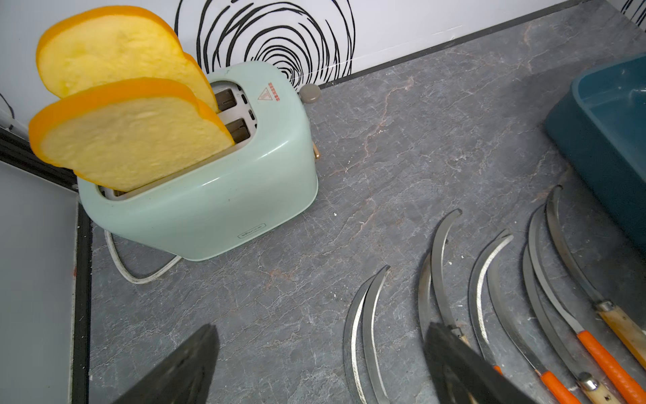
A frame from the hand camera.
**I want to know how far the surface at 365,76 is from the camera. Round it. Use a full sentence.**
In camera coordinates, the surface at 365,76 has a depth of 0.45 m.

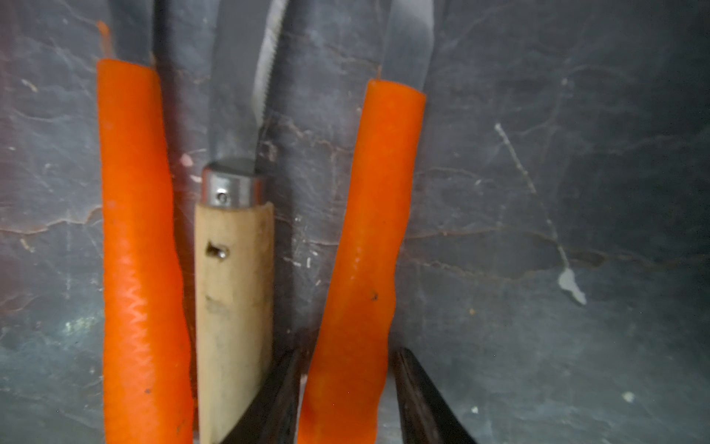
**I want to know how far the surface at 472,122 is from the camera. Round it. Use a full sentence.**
In camera coordinates, the surface at 472,122 has a depth of 0.07 m.

